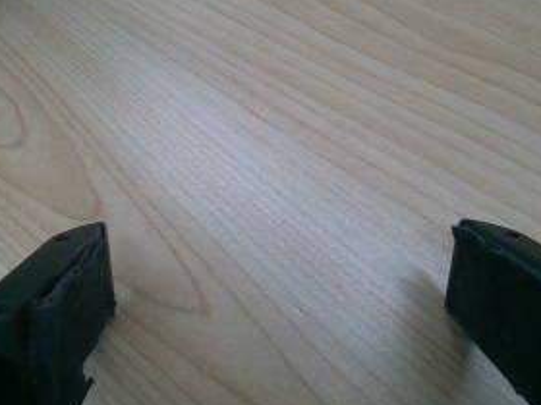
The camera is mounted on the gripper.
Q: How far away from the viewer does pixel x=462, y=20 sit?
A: approximately 176 mm
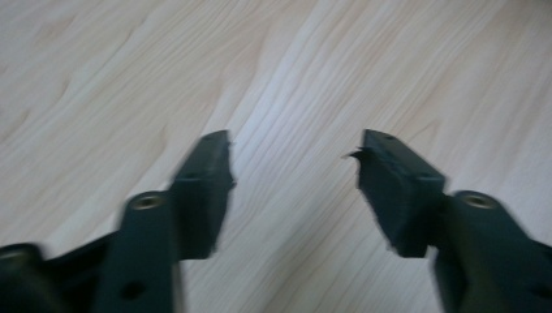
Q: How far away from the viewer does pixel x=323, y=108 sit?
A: approximately 180 mm
